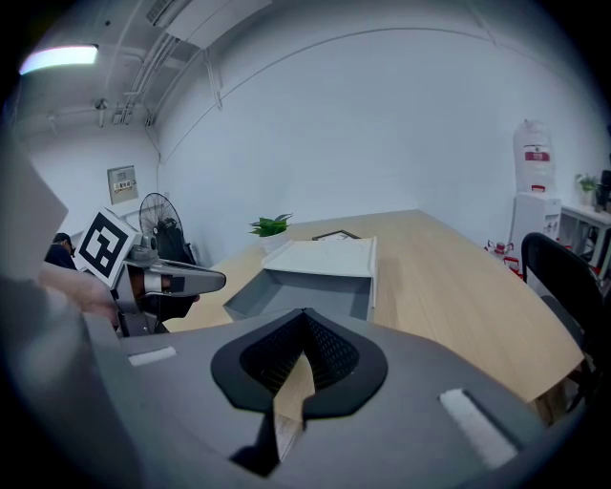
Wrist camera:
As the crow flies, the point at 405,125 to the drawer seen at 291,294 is 1083 millimeters.
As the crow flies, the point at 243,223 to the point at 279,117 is 972 millimeters.
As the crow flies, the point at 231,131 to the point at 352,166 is 1126 millimeters.
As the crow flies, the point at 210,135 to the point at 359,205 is 1609 millimeters.
